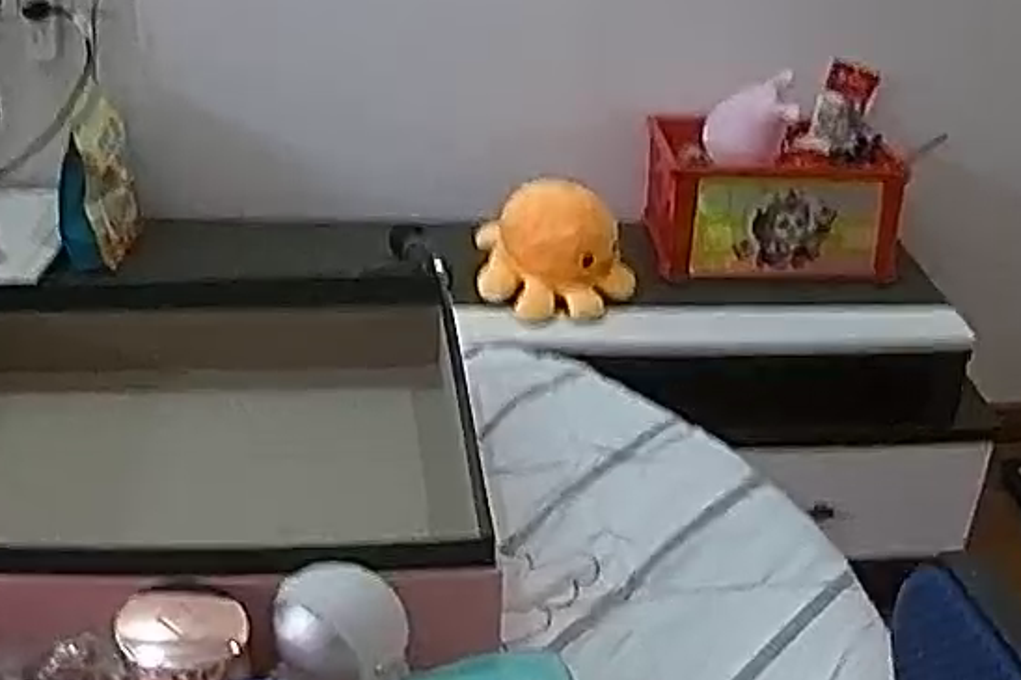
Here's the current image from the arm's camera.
Which of the image's two halves, right or left, should you print if you want the part of the pink box seen at (149, 435) in the print? Answer: Left.
Suppose someone pokes the copper jar so it slides left in the picture; does it go away from the centre or toward the centre of the frame? Answer: Away from the centre.
Taking error as where the robot ended minus where it should be, in image x increasing rightward: if it should be at the copper jar but ended at the orange plush, is the error positive or negative? Answer: Positive.
Suppose we store range-from-camera for the orange plush and the copper jar. Which gets the maximum of the two ranges, the copper jar or the orange plush? Answer: The orange plush.
If the camera focused exactly on the copper jar, would the orange plush be blurred because it lies in front of the focus or behind the focus? Answer: Behind the focus.
